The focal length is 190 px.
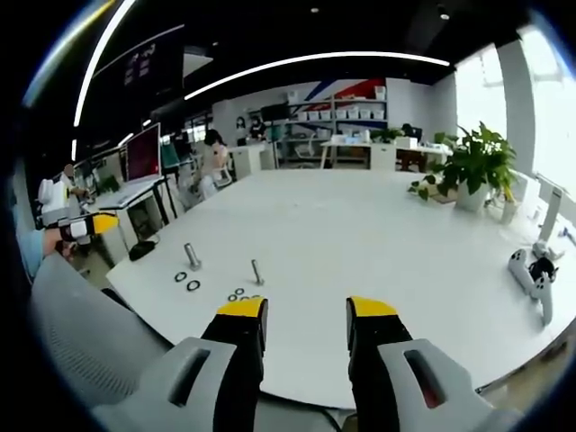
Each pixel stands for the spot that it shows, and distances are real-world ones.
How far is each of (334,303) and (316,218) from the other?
1.090ft

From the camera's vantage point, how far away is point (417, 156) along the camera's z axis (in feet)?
9.55

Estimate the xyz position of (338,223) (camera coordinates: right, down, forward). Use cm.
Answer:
(11.1, 2.8, 55.7)

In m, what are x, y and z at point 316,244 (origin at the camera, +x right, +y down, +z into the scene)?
(0.038, 0.075, 0.471)

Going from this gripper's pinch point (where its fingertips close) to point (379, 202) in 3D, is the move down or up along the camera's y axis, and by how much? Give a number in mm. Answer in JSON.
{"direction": "up", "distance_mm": 102}

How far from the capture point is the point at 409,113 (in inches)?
163.38

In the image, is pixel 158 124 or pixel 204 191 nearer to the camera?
pixel 158 124

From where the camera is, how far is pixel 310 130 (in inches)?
208.00

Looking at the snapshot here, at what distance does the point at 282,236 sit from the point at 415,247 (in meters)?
0.35

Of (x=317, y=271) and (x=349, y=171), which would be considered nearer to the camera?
(x=317, y=271)

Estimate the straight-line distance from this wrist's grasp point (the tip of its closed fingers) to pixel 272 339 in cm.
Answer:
18.9

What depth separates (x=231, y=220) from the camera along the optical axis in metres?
0.63

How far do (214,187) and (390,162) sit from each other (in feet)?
8.49

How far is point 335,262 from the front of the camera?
0.40 metres

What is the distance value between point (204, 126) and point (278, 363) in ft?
22.67

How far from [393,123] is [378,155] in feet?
9.00

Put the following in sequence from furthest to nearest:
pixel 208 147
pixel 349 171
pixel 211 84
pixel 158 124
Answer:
pixel 211 84 > pixel 208 147 > pixel 349 171 > pixel 158 124

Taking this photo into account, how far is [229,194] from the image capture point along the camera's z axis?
89.9 cm

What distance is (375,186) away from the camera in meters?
0.84

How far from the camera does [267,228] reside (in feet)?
1.85

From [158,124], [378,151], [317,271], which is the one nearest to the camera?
[317,271]

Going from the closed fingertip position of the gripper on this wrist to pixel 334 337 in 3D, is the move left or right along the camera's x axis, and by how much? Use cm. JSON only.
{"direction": "right", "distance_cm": 3.8}

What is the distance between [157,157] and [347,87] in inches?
222.24

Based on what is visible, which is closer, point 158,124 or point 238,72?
point 158,124

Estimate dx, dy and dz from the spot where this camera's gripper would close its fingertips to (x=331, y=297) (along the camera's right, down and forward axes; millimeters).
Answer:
(43, 94, 187)

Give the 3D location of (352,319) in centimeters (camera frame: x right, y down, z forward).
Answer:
(2.5, 5.1, 7.9)

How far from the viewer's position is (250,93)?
5457 millimetres
